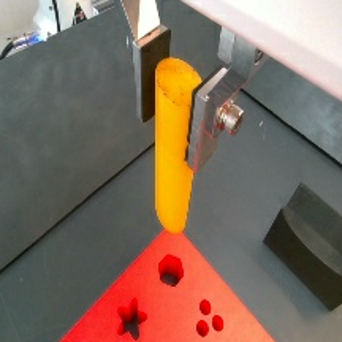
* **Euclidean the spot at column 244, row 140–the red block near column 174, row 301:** 32.5 centimetres
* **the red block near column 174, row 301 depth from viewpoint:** 31.3 centimetres
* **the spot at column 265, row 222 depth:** 44.3 centimetres
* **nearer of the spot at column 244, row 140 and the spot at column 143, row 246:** the spot at column 143, row 246
